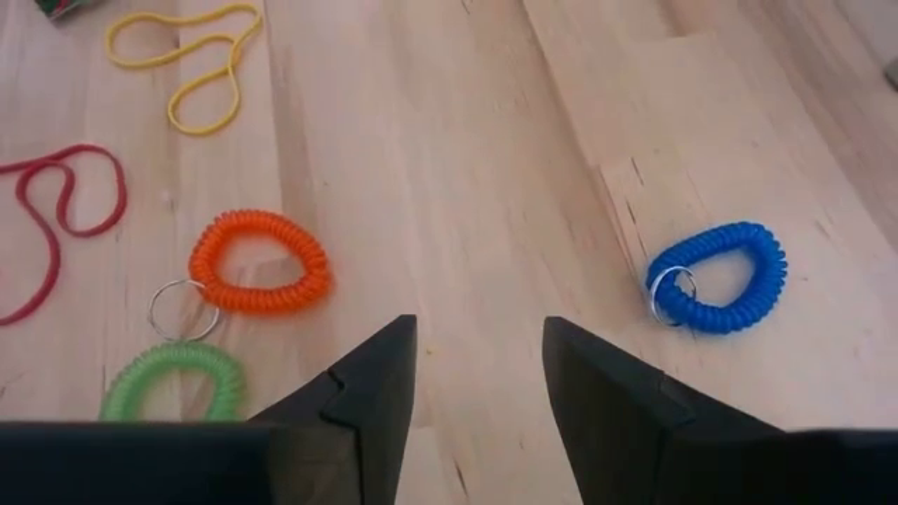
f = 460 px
Query: am i left of the orange coil seen at (254, 300)
A: No B: Yes
Result: A
Query: Is the blue coil seen at (747, 237) left or right of the robot hand?
A: left B: right
Result: B
Query: The blue coil seen at (747, 237) — how far ahead of the fingertips along the approach axis?
A: 8 cm B: 16 cm
Result: A
Query: Does the TCP fall short of the orange coil seen at (254, 300) after 2.7 cm along its heading?
A: No B: Yes
Result: B
